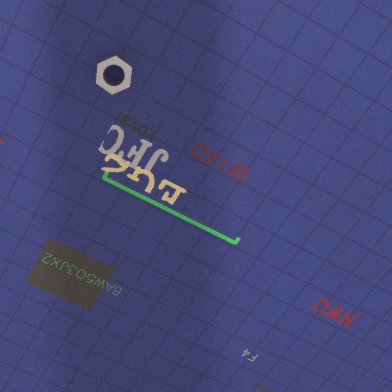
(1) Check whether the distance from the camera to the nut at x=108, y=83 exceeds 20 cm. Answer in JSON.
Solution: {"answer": true}
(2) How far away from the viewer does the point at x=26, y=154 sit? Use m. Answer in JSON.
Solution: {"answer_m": 0.370}
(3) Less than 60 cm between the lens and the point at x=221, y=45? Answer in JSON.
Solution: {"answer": true}
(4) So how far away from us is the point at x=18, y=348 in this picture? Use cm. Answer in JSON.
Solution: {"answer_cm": 43.3}
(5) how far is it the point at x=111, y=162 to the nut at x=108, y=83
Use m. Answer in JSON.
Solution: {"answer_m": 0.052}
